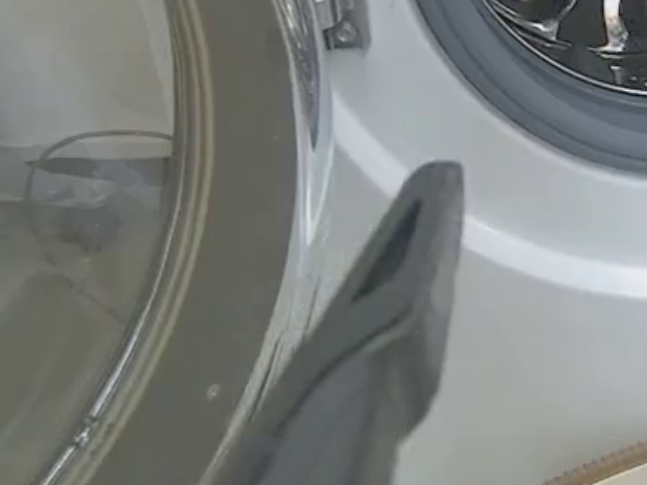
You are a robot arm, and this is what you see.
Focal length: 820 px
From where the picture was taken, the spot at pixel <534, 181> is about 48.2 centimetres away.
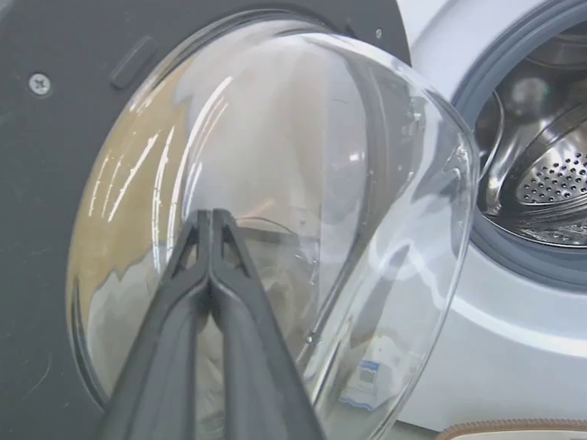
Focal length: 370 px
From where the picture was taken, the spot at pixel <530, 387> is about 55.3 centimetres away.
